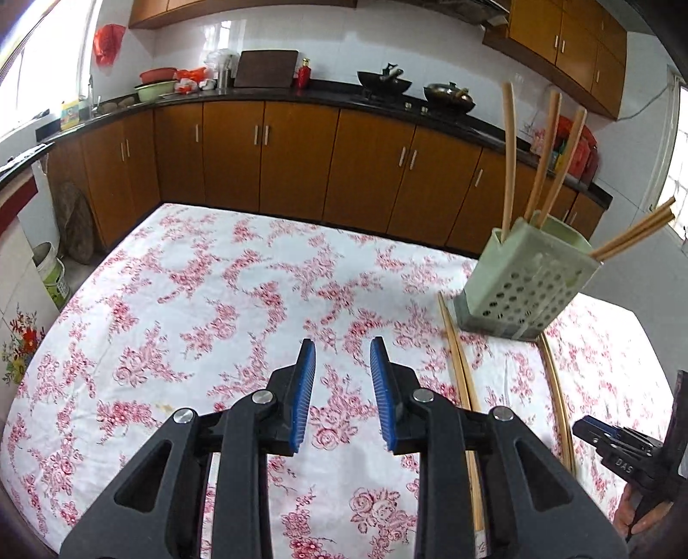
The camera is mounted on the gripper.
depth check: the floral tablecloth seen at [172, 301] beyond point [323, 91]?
No.
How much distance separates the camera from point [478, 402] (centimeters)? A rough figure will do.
Estimated at 20 centimeters.
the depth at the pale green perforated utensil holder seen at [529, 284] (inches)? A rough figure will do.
Estimated at 9 inches.
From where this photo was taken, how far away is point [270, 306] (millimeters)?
Roughly 251 millimeters.
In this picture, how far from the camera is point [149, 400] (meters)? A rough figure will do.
0.15 meters or so.
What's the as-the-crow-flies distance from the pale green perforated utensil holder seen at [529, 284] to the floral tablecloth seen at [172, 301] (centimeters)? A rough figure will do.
Approximately 36 centimeters.
